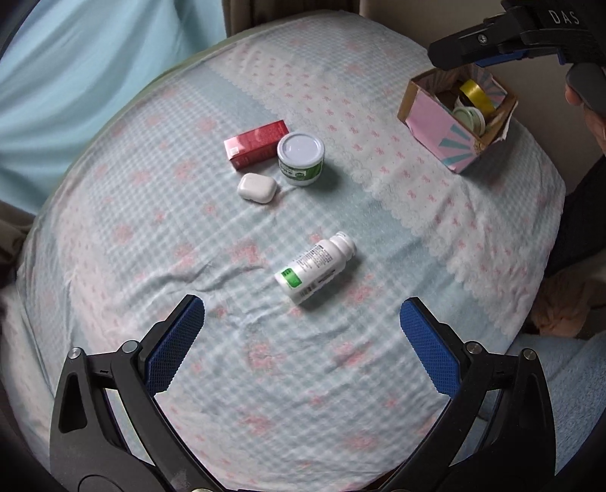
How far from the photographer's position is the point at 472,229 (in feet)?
1.07

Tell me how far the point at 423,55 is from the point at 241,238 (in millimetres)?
710

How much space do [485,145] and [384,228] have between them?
222 mm

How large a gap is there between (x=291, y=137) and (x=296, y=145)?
0.66 inches

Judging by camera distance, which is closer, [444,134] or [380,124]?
[444,134]

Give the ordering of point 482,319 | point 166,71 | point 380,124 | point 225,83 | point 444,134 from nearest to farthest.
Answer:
point 482,319 → point 444,134 → point 380,124 → point 225,83 → point 166,71

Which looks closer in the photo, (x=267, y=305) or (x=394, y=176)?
(x=267, y=305)

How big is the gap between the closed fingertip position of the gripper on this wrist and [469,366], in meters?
0.10

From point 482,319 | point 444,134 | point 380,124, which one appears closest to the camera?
point 482,319

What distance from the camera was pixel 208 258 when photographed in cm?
32.5

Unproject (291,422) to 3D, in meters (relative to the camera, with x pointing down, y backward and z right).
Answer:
(0.270, -0.248, -0.017)

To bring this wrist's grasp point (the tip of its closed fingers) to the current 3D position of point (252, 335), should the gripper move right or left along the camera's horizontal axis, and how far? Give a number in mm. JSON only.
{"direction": "left", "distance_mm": 70}

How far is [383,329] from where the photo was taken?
0.943 feet

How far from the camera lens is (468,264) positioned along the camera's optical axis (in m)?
0.31

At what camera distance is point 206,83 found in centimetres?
44.3

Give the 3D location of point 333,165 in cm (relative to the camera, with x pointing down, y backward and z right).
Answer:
(-10.8, -37.1, 4.8)

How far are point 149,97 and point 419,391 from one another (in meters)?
0.83

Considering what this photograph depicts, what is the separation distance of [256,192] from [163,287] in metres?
0.21

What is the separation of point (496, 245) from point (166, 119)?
71.7 centimetres

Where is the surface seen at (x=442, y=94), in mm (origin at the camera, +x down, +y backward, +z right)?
(-330, -419, 333)

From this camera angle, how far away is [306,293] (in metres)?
0.28

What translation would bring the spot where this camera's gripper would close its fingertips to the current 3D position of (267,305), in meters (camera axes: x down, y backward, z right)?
(0.065, -0.175, -0.050)

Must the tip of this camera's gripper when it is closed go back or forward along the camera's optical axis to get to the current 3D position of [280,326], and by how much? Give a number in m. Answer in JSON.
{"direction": "forward", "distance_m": 0.165}

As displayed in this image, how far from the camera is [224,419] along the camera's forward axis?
0.25 meters

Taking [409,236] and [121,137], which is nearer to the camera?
[409,236]

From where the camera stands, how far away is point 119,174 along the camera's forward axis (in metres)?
0.38

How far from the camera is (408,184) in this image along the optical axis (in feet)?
1.17
